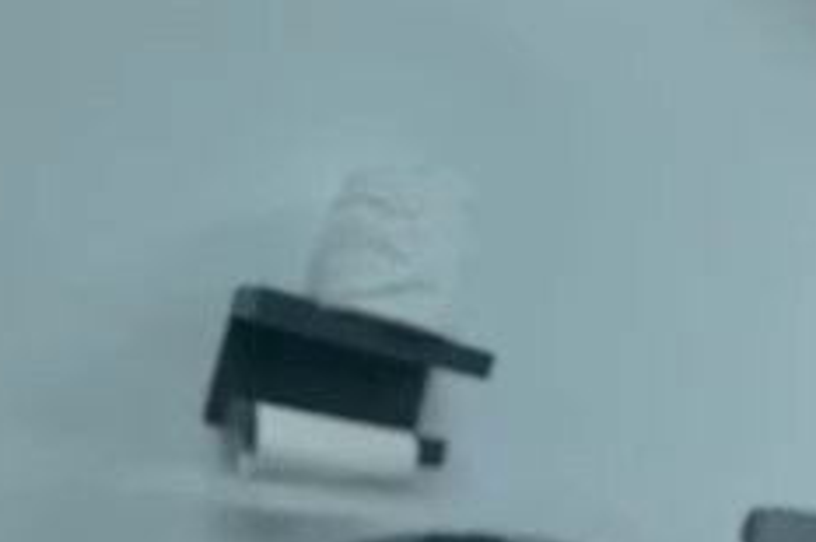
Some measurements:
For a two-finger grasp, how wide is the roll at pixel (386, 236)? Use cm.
9.2 centimetres.
